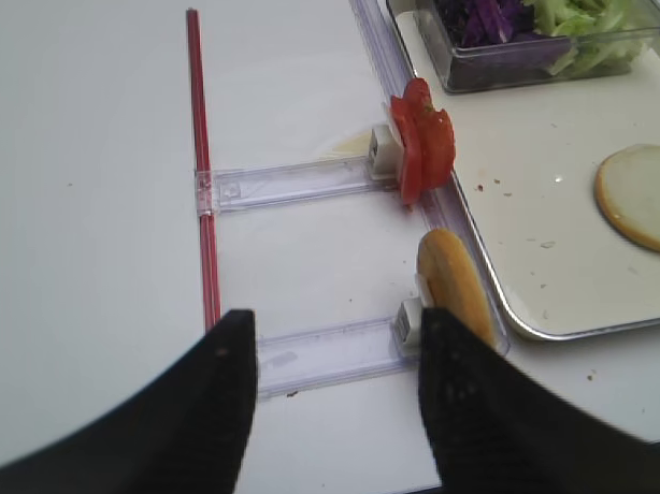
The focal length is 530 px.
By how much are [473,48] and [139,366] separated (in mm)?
345

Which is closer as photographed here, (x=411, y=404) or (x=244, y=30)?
(x=411, y=404)

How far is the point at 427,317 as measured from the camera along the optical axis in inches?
4.41

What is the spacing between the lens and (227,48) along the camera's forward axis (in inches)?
19.13

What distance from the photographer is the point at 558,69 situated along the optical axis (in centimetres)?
45.3

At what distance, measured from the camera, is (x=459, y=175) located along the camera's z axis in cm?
41.1

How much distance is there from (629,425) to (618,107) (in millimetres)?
268

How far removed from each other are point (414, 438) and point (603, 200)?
22.4 cm

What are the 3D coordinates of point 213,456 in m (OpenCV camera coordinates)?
(-0.018, 0.033, 0.084)

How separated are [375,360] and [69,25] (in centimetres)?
43.0

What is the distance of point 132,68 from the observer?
0.471 m

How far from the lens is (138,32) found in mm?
496

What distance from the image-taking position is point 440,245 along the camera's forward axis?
0.278 metres

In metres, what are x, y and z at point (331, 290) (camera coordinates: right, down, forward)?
(0.001, 0.030, 0.362)

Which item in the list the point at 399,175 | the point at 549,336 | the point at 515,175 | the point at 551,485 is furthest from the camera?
the point at 515,175

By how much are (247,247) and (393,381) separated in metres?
0.138

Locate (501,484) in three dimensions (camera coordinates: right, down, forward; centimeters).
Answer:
(2.2, 3.1, 7.0)

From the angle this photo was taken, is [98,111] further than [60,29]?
No

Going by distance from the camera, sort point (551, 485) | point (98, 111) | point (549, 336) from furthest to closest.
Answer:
point (98, 111), point (549, 336), point (551, 485)

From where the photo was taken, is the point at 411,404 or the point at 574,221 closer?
the point at 411,404

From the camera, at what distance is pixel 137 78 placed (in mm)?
464

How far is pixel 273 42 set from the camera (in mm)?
492

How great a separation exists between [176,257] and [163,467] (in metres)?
0.325
